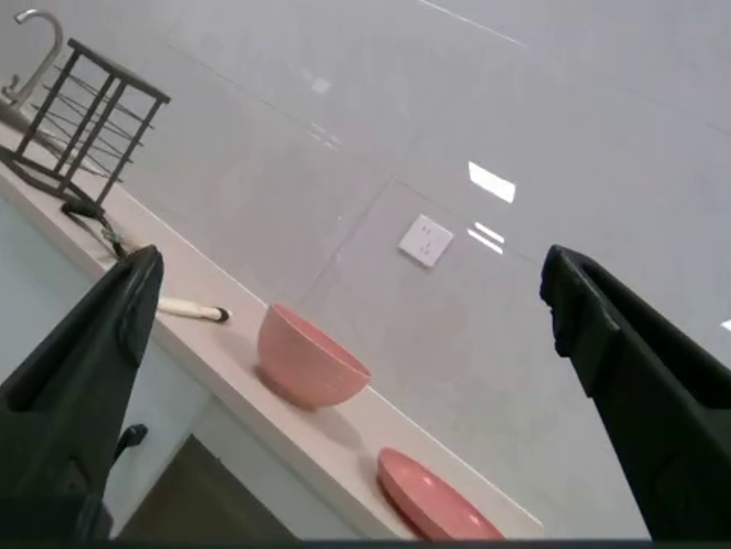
- Checking: how far is the spot at pixel <387, 346> from my camera right now?
1. 0.52 metres
2. 1.03 metres
- 2
- depth check: the spot at pixel <361, 37> vs the bowl located at <311, 359>, which is farther
1. the spot at pixel <361, 37>
2. the bowl located at <311, 359>
- 1
- Calculate the distance from the spot at pixel <387, 346> to the bowl located at <311, 359>.
1. 0.54 metres
2. 0.26 metres
3. 1.11 metres
- 1
- Camera distance of the spot at pixel <197, 478>?
1. 0.21 metres
2. 0.45 metres
3. 0.09 metres
4. 0.04 metres
- 2
- Depth comparison between the spot at pixel <303, 202> and the spot at pixel <687, 246>: which is farther?
1. the spot at pixel <687, 246>
2. the spot at pixel <303, 202>
- 2
